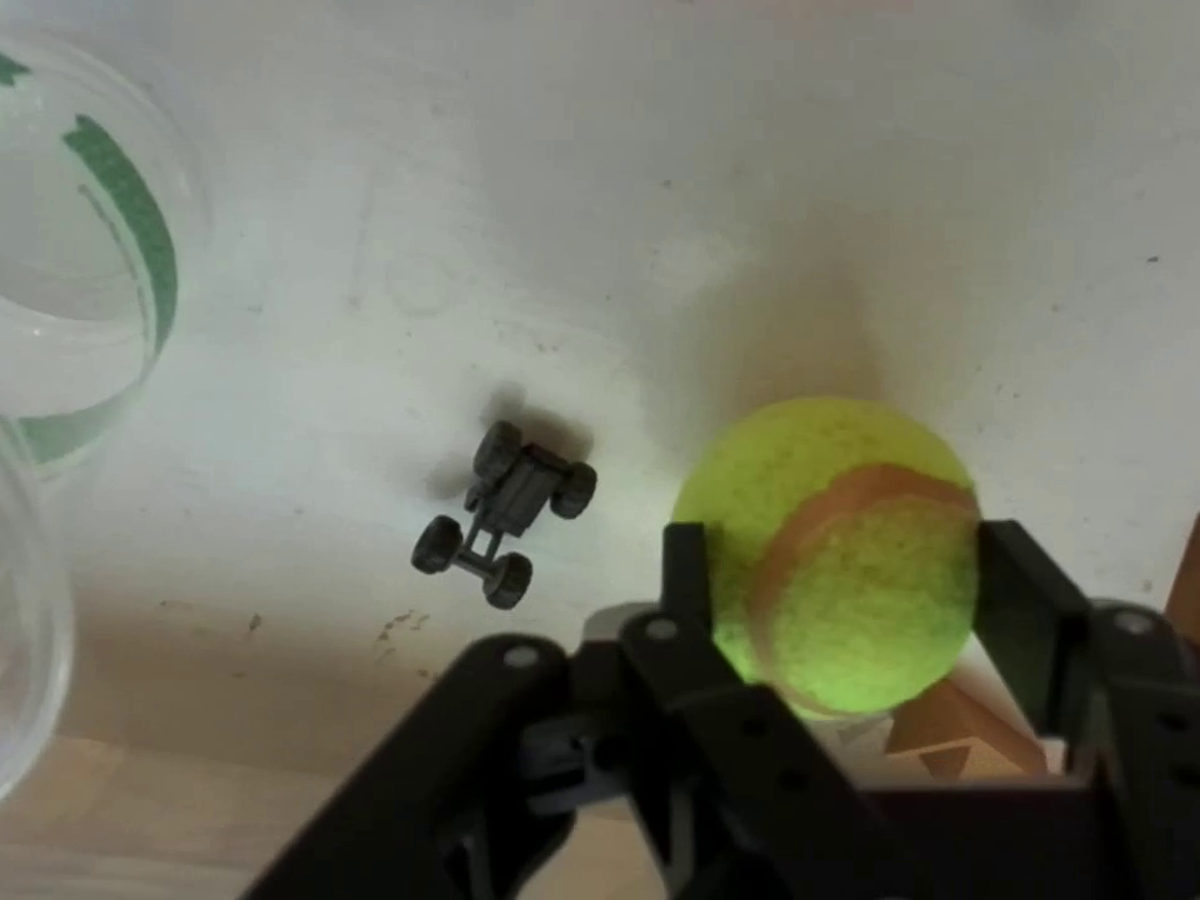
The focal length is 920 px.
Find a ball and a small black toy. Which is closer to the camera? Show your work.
Ball: pixel (826, 491), depth: about 15.5 cm
Small black toy: pixel (526, 479), depth: about 19.4 cm
Depths: 15.5 < 19.4
Closer to the camera: ball
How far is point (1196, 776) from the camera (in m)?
0.088
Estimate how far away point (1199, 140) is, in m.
0.182
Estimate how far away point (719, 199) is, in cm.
17.9
